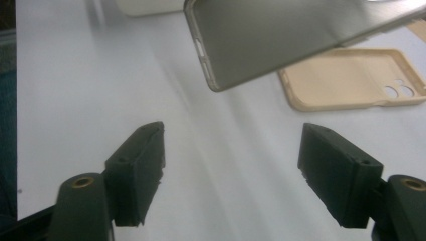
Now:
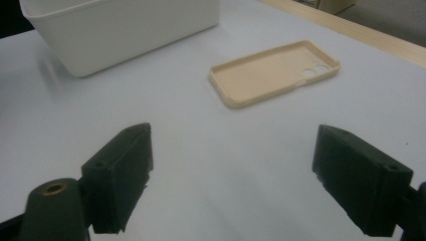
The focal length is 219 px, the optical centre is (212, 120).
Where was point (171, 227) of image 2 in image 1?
[210, 231]
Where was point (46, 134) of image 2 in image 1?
[84, 78]
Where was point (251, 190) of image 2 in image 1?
[302, 215]
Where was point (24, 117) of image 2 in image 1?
[60, 49]
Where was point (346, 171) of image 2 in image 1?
on the gripper
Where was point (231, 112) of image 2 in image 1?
[294, 115]
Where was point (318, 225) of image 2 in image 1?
out of view
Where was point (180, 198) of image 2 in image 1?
[224, 201]
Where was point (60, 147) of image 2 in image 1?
[98, 99]
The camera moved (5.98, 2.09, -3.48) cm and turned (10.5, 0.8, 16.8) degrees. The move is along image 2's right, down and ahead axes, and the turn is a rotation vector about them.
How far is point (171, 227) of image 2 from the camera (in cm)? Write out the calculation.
In image 1: (210, 231)
Lens distortion: small
With the camera's turn undone = (210, 231) rotated by (-10.5, -0.8, -16.8) degrees = (249, 282)
Parallax in x = 249 - 171 = 78 px
Pixels from centre = 249 - 212 = 37 px
Depth = (focal length · move right - pixels from centre · move ahead) / parallax = (219 · 5.98 - 37 · (-3.48)) / 78 = (1309.62 - (-128.76)) / 78 = 1438.38 / 78 = 18.4 cm
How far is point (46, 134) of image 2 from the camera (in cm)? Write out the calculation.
In image 1: (84, 78)
Lens distortion: small
With the camera's turn undone = (84, 78) rotated by (-10.5, -0.8, -16.8) degrees = (79, 157)
Parallax in x = 79 - 46 = 33 px
Pixels from centre = 79 - 212 = -133 px
Depth = (focal length · move right - pixels from centre · move ahead) / parallax = (219 · 5.98 - (-133) · (-3.48)) / 33 = (1309.62 - 462.84) / 33 = 846.78 / 33 = 25.7 cm
